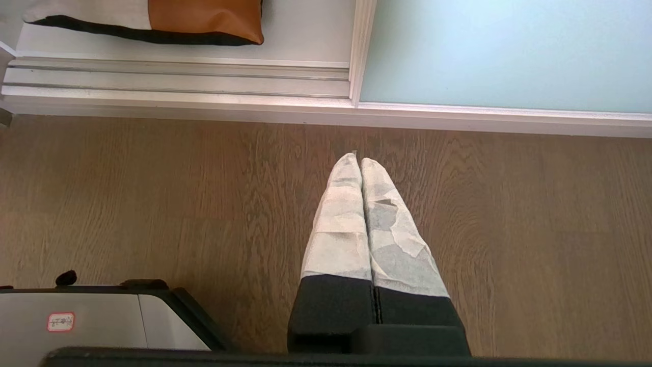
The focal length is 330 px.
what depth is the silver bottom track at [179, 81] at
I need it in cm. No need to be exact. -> 71 cm.
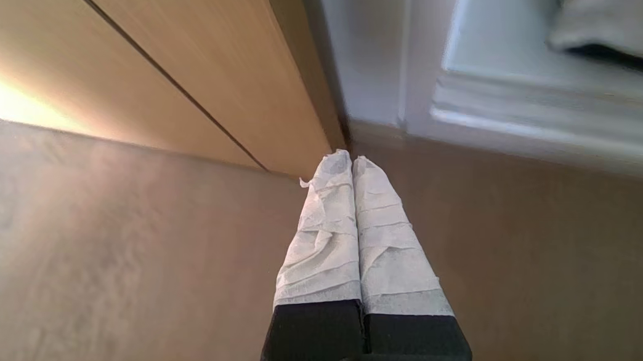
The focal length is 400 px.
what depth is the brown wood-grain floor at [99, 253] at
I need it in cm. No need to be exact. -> 82 cm.
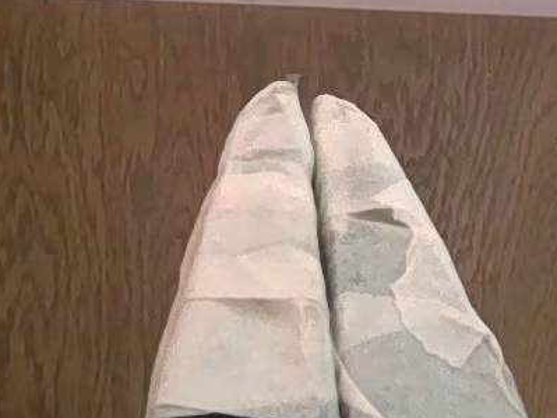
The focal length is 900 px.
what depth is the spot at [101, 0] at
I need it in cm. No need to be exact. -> 75 cm.
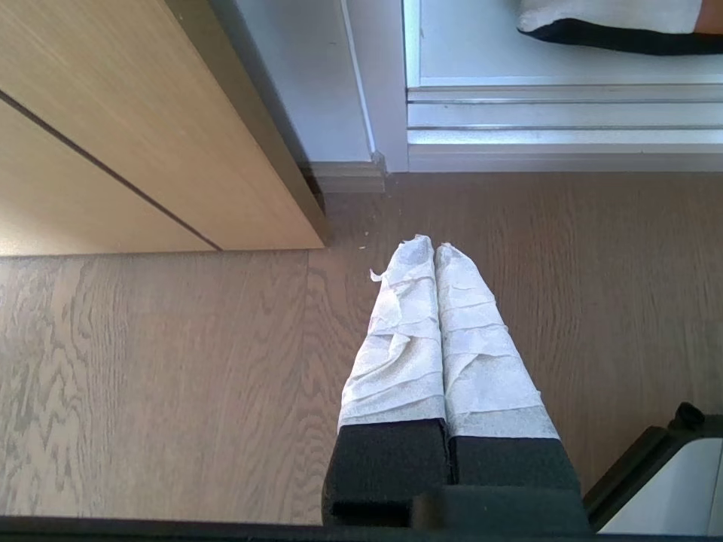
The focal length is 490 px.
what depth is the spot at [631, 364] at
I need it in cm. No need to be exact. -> 67 cm.
